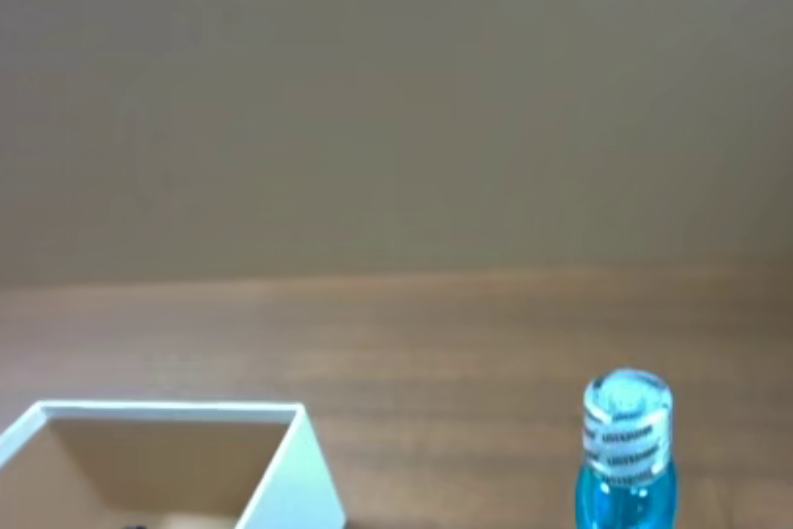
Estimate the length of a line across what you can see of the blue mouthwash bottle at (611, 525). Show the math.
Physical size ≈ 3.5 cm
Edges: (578, 525), (671, 525)
Size in the image = 671 - 578 = 93 px
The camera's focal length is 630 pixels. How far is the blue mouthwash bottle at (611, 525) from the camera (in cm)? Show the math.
Distance from the camera = focal length × physical size / size in the image = 630 × 3.5 / 93 = 23.7 cm
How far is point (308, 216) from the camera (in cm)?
66.0
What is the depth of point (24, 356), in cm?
64.4
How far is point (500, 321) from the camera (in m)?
0.589
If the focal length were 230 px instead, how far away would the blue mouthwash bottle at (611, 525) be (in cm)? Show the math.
Distance from the camera = focal length × physical size / size in the image = 230 × 3.5 / 93 = 8.7 cm
